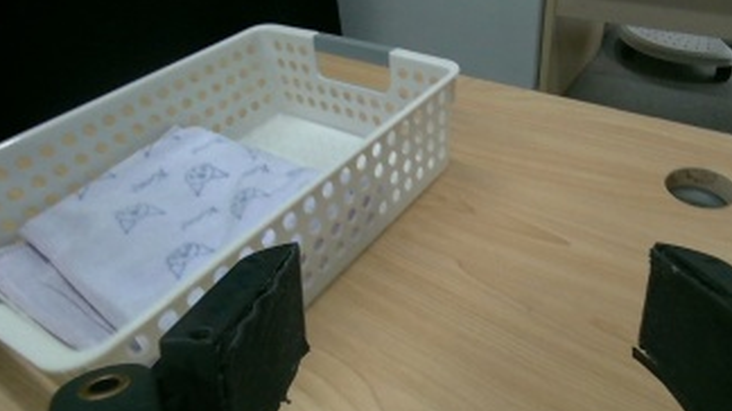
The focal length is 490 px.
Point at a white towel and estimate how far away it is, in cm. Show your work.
Pixel: (129, 235)
Edge pixels: (69, 279), (247, 147)
Size in pixels = sqrt((247 - 69)^2 + (279 - 147)^2) = 222 px
Real size ≈ 14.6 cm
Distance from the camera = focal length * real size / size in pixels = 490 * 14.6 / 222 = 32.2 cm
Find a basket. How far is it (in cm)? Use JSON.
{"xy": [249, 89], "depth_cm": 43.6}
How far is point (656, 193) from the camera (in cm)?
35.6
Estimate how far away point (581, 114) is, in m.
0.45
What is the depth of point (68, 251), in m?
0.30
